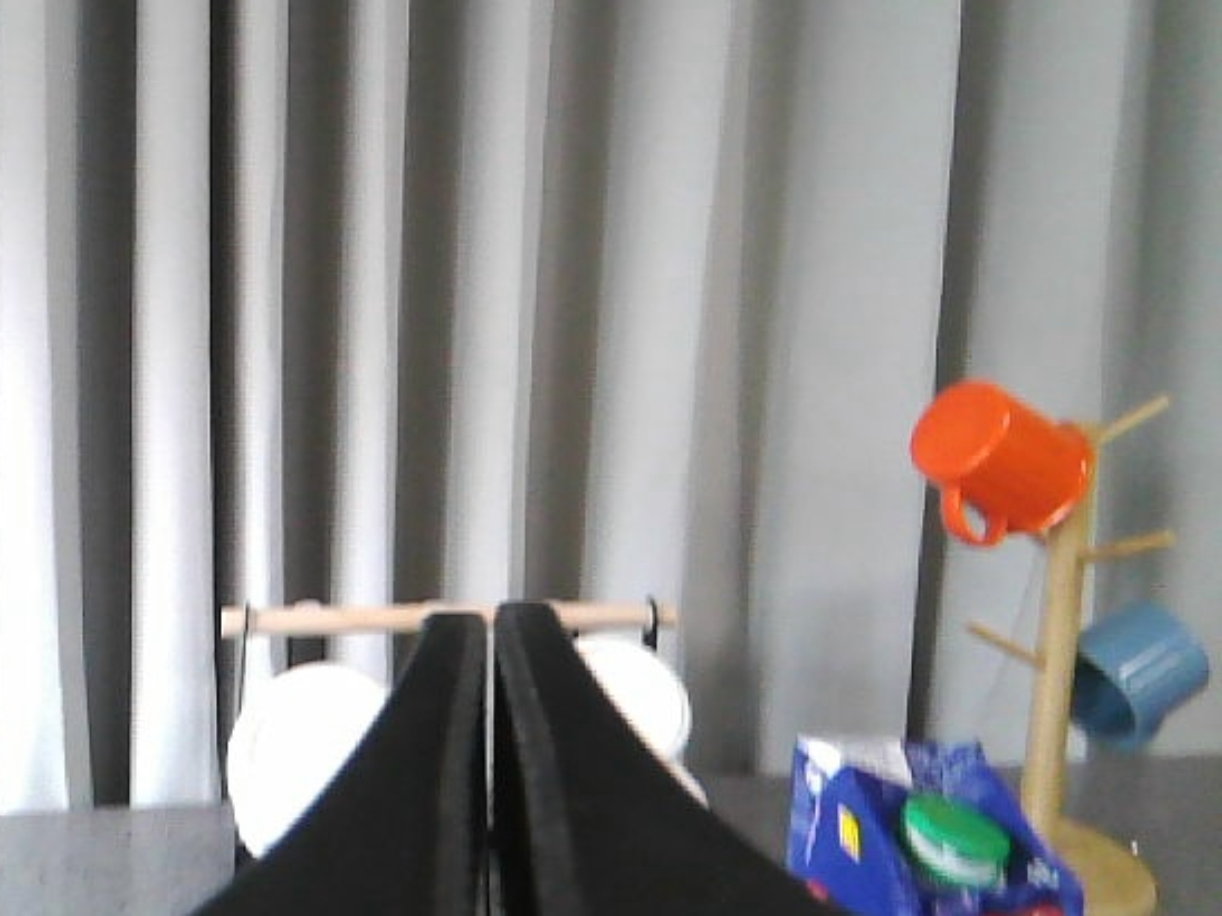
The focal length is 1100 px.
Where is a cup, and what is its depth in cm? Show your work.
Location: (1140, 657)
Edges: (1079, 723), (1180, 622)
Span in pixels = sqrt((1180 - 1079)**2 + (723 - 622)**2) = 143 px
True span ~ 8.5 cm
Distance = focal length * true span / span in pixels = 1100 * 8.5 / 143 = 65.4 cm
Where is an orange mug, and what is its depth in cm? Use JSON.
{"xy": [995, 456], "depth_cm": 58.9}
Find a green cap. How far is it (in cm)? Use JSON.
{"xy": [950, 836], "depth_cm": 32.8}
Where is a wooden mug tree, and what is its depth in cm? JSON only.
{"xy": [1120, 890], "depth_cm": 65.3}
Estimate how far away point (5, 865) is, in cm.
63.8
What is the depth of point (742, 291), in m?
0.771
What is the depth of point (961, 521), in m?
0.608
